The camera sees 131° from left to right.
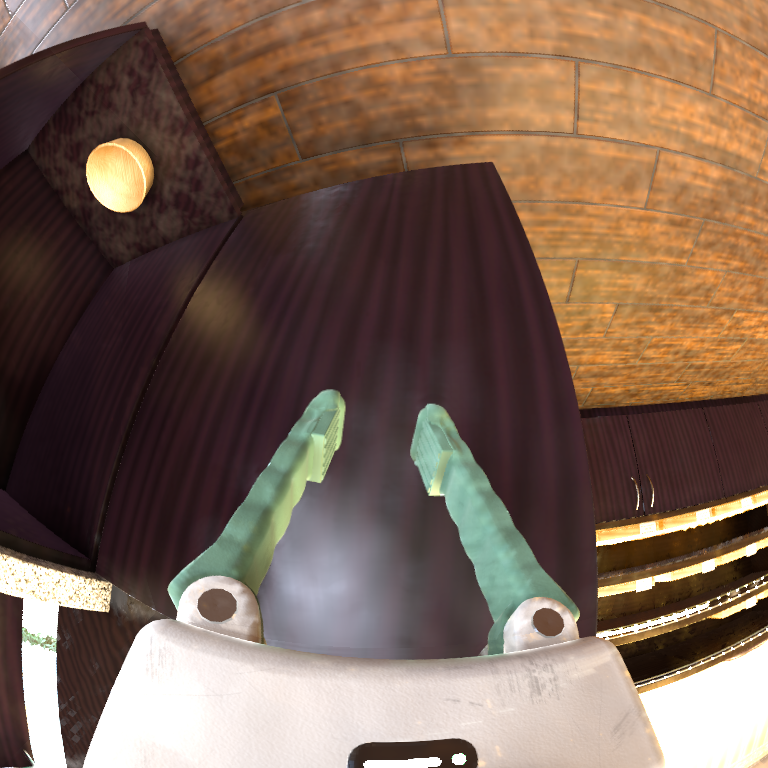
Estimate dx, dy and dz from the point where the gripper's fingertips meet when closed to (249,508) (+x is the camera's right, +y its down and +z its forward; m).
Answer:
(-0.037, 0.014, -0.086)

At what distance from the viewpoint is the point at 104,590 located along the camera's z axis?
26.0 centimetres

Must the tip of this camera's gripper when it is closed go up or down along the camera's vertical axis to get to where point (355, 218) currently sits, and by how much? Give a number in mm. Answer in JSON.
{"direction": "up", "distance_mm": 283}

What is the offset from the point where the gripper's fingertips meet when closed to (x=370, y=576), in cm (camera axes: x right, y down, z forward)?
(-0.7, 11.9, 4.4)

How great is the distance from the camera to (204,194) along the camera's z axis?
0.581 metres

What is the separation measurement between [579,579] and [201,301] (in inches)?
23.23

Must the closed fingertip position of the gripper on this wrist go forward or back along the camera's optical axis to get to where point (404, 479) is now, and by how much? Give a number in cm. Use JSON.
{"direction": "forward", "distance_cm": 7.9}

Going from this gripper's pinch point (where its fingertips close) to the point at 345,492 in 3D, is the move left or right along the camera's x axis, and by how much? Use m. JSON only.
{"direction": "left", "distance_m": 0.028}

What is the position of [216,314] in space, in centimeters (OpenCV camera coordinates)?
(-24.5, -10.2, 44.3)

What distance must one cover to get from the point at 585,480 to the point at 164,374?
50.8cm

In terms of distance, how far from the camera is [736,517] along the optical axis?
1.418 m

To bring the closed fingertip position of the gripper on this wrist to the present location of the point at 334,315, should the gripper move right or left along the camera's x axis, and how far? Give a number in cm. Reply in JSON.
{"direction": "left", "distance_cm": 5.3}

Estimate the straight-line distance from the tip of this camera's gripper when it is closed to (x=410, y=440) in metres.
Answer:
0.101

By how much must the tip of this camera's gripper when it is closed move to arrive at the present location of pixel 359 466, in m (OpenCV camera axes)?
(-0.017, 0.045, 0.094)

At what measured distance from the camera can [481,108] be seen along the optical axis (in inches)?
19.44

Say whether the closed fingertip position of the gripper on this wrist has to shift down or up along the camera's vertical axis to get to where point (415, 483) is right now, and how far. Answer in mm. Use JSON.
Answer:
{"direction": "down", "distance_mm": 54}

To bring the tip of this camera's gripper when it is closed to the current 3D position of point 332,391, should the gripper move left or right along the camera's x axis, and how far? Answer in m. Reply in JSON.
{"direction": "left", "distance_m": 0.023}

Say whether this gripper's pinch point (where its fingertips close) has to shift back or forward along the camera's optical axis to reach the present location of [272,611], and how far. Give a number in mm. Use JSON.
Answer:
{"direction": "forward", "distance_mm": 42}

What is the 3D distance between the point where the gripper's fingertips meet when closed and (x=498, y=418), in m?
0.129

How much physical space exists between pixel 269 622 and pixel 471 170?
0.686 metres
